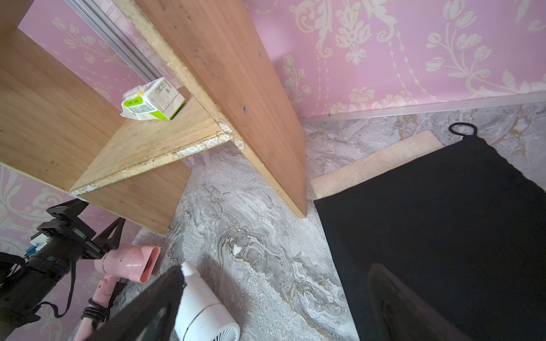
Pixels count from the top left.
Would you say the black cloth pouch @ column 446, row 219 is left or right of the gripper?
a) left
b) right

b) right

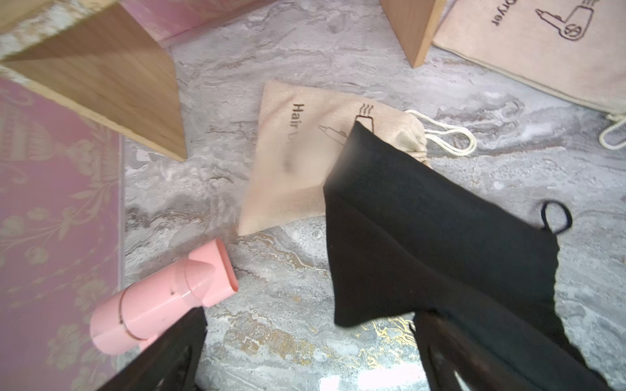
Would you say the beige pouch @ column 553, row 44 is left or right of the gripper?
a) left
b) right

b) right

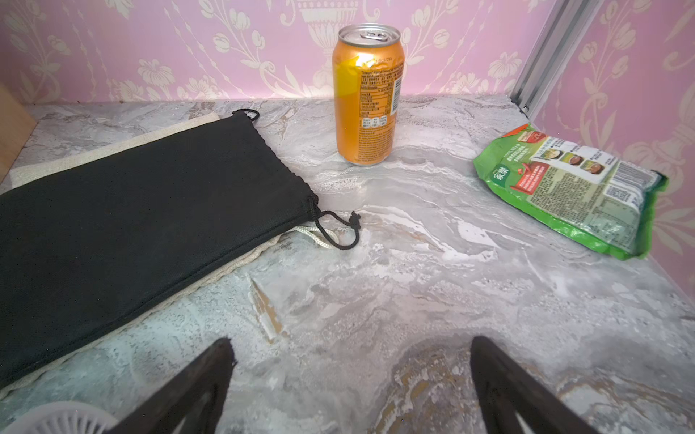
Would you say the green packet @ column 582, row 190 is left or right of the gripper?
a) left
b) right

b) right

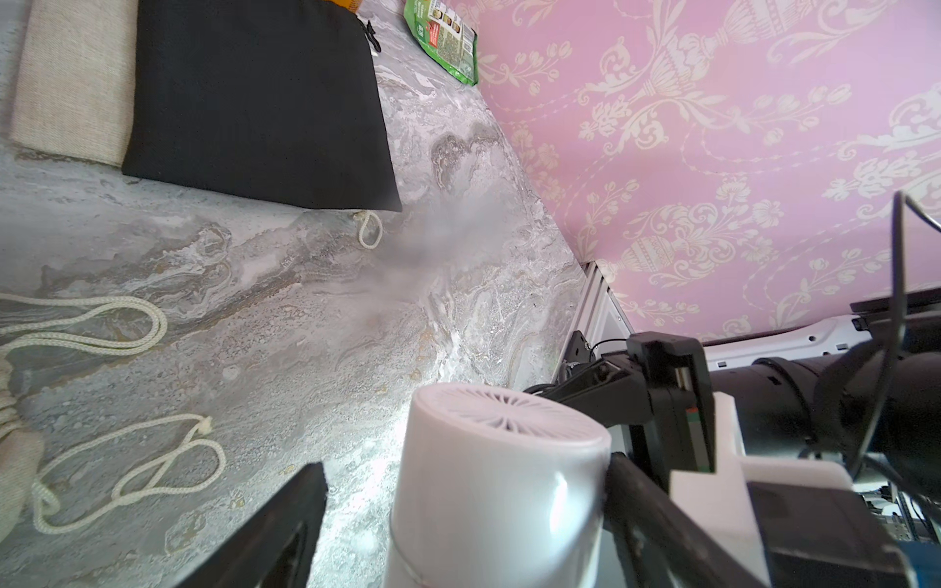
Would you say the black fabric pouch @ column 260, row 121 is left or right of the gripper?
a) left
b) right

a) left

